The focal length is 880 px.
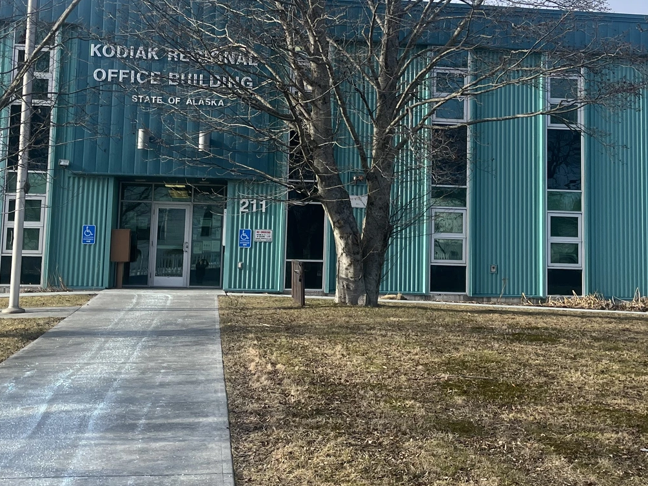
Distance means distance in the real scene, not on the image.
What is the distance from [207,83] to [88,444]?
15473 millimetres

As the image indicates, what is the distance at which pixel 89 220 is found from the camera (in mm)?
21575

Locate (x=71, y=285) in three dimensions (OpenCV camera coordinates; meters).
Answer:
(-6.07, 0.98, 21.58)

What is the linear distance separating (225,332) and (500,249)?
12220 millimetres

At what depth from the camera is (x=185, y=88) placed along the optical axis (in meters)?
18.4

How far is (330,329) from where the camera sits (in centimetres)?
1171

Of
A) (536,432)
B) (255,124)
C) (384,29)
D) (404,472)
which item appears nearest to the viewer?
(404,472)

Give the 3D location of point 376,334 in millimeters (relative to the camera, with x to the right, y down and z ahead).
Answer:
(665, 1142, 11199)

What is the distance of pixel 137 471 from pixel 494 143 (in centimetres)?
1799

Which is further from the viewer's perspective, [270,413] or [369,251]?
[369,251]

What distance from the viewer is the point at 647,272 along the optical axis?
885 inches

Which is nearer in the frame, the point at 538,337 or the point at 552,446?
the point at 552,446

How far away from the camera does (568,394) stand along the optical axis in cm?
775

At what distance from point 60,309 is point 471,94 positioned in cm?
768

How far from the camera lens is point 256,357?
9531 mm

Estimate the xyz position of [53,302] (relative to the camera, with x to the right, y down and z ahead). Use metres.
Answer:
(-4.96, 1.07, 16.46)

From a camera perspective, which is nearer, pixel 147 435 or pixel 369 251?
pixel 147 435

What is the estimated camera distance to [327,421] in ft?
22.1

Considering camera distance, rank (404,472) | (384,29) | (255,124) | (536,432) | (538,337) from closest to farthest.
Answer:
1. (404,472)
2. (536,432)
3. (538,337)
4. (384,29)
5. (255,124)

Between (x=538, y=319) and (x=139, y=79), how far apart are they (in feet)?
38.6

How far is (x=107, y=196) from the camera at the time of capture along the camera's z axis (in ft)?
70.9

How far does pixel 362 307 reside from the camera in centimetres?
1453

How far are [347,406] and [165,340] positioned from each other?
4.28 m
